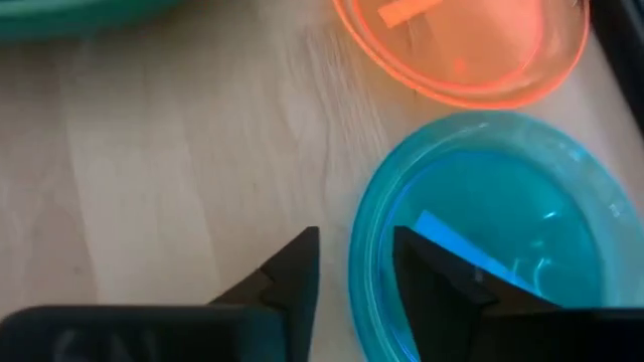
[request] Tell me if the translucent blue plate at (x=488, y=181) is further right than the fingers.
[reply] yes
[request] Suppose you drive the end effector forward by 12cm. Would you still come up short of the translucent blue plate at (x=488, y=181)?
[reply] no
